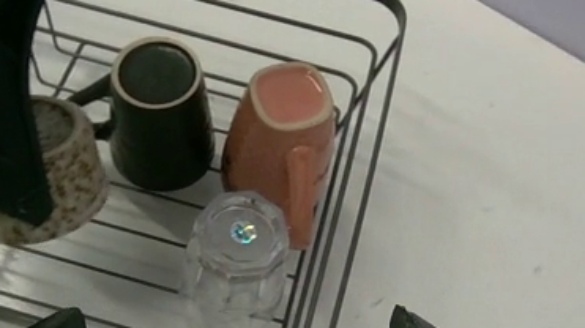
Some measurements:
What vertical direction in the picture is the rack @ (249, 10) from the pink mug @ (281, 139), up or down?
Up
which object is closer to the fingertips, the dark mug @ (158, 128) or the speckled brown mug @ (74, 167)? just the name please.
The speckled brown mug
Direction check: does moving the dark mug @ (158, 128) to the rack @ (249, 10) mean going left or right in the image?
Right
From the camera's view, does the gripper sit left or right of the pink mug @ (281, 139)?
Left
